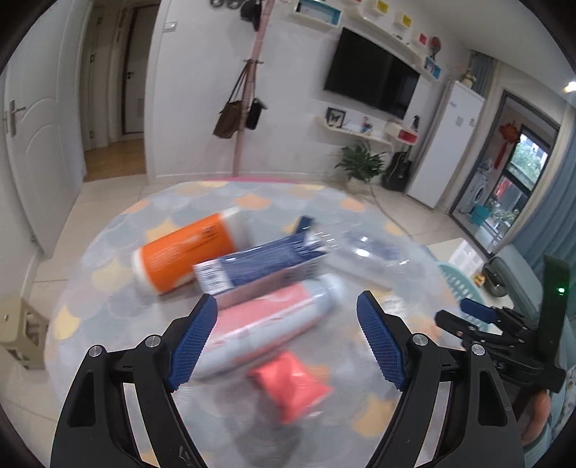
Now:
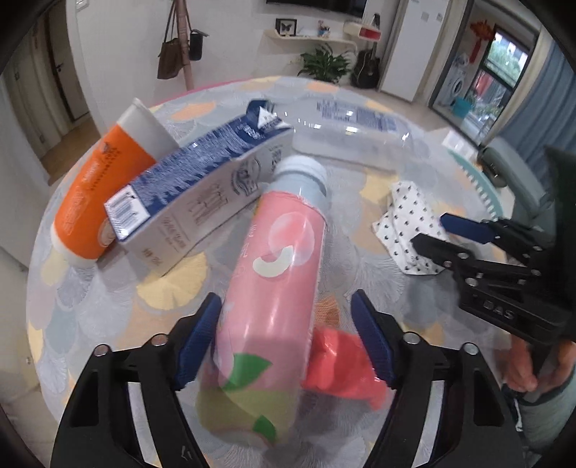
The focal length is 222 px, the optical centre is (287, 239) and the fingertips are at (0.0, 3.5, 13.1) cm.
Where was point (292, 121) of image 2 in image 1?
[327, 243]
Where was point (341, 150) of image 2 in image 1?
[357, 267]
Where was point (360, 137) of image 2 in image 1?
[372, 261]
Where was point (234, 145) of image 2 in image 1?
[288, 256]
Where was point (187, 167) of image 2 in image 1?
[258, 263]
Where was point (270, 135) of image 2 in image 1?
[312, 256]
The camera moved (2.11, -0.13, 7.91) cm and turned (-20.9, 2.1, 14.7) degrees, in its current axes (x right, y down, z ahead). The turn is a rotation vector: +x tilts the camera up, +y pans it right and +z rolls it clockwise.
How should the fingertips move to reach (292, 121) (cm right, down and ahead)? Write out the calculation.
Match in image 1: (327, 243)
Lens distortion: too large to triangulate
Estimated depth ≈ 17.0 cm
Right of the camera ≈ 0.4 cm
Down from the camera ≈ -10.0 cm
From the fingertips = (right, down, depth) - fingertips = (0.4, -10.0, 17.0) - (0.0, 3.5, 13.1) = (0.4, -13.5, 3.9) cm
Between the fingers? no
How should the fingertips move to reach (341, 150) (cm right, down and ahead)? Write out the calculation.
Match in image 1: (357, 267)
Lens distortion: too large to triangulate
Estimated depth ≈ 18.7 cm
Right of the camera ≈ 4.8 cm
Down from the camera ≈ -8.1 cm
From the fingertips = (right, down, depth) - fingertips = (4.8, -8.1, 18.7) - (0.0, 3.5, 13.1) = (4.8, -11.6, 5.6) cm
Between the fingers? no
